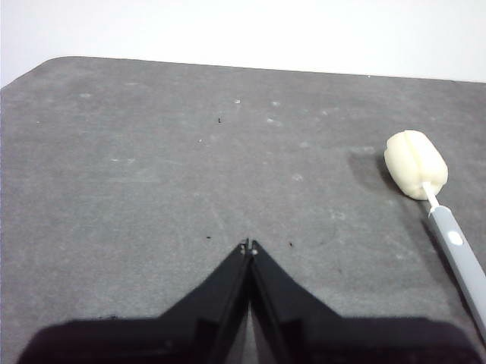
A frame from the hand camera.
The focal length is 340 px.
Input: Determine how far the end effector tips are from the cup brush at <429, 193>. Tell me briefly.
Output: Roughly 27.6 cm.
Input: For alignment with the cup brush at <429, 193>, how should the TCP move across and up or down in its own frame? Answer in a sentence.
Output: The gripper should go 17.8 cm right and 5.9 cm down.
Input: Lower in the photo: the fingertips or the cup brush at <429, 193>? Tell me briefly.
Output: In the photo, the fingertips appear lower than the cup brush at <429, 193>.
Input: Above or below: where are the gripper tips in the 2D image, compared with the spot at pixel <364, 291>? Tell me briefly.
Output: The gripper tips appear above the spot at pixel <364, 291> in the 2D image.
